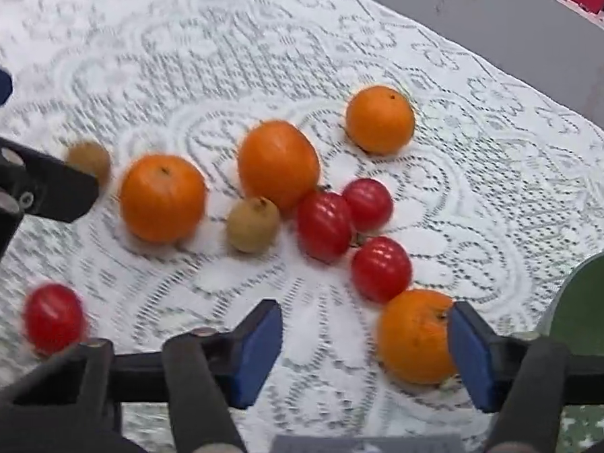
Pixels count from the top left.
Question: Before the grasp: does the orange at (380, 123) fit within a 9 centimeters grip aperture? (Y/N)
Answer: Y.

